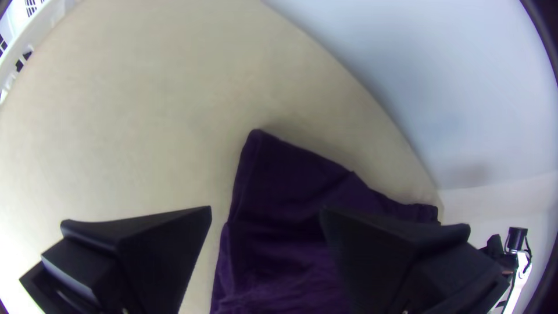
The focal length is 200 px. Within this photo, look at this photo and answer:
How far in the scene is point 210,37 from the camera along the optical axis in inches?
7.01

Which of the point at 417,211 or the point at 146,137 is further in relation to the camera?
the point at 417,211

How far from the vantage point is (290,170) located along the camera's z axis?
16.3 centimetres

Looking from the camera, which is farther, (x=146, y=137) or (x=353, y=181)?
(x=353, y=181)

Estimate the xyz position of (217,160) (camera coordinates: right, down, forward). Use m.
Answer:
(-0.041, -0.001, 0.167)

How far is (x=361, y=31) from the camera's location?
287 millimetres

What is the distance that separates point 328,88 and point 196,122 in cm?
18.6

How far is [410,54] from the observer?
271mm

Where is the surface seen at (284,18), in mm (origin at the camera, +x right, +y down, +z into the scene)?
(29, -208, 239)

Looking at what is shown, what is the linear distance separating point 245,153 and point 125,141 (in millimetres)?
101

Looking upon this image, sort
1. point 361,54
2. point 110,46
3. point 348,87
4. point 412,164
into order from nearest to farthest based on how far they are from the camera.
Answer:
point 110,46, point 348,87, point 361,54, point 412,164

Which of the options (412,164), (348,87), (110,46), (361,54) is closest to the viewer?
(110,46)

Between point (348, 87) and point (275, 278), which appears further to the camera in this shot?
point (348, 87)

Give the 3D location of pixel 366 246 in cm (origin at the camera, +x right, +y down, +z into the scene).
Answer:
(3.8, 3.2, 6.3)

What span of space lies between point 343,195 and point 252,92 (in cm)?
13.9

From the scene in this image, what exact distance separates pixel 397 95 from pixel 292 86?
0.983 feet

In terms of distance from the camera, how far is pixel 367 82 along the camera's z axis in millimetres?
370

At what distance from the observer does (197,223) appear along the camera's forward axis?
0.090 meters

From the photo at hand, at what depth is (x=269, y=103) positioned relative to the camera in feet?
0.663

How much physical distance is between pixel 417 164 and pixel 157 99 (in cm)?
56.6

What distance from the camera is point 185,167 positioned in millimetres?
153

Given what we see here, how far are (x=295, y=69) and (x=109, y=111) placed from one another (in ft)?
0.686

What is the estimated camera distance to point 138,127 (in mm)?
137
